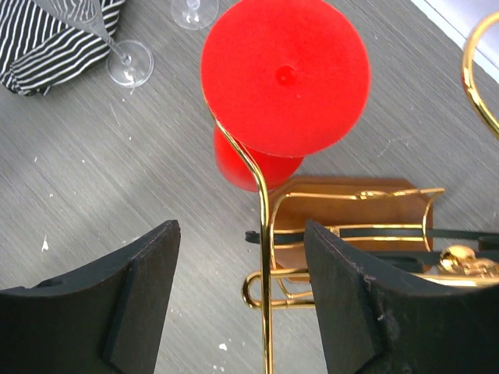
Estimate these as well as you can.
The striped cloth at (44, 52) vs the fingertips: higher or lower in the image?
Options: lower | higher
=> higher
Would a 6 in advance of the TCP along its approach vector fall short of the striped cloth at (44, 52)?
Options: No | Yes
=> Yes
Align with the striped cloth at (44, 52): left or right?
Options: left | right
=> left
